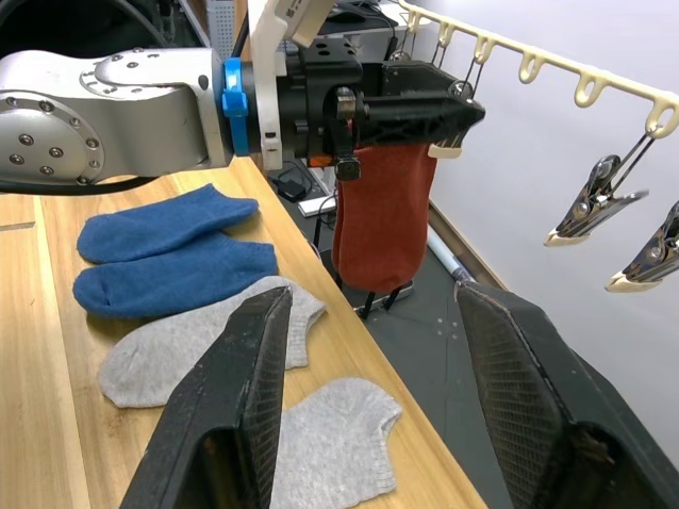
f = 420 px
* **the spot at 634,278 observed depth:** 0.232 m
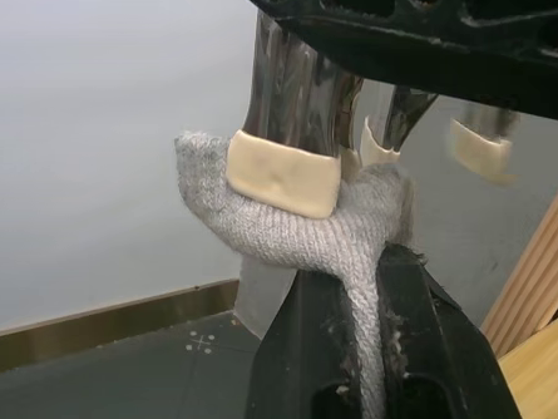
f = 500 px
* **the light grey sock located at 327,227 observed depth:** 0.081 m
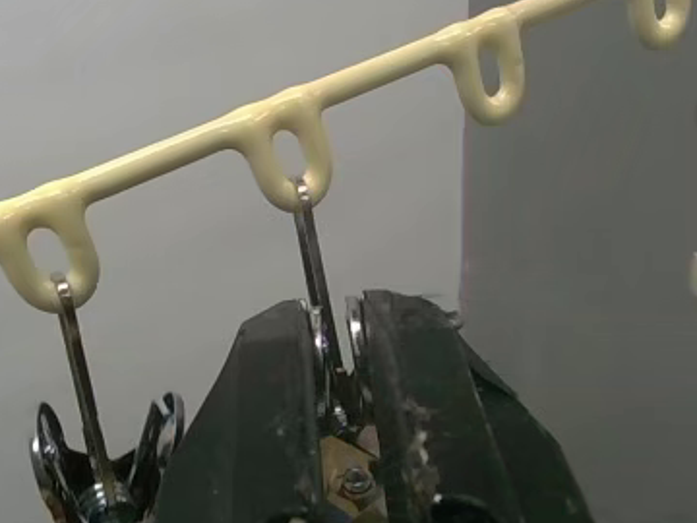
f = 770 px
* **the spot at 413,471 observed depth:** 0.070 m
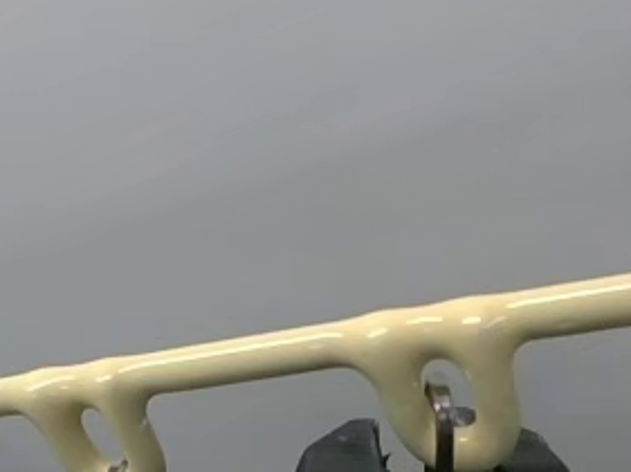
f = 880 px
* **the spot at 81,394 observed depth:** 0.106 m
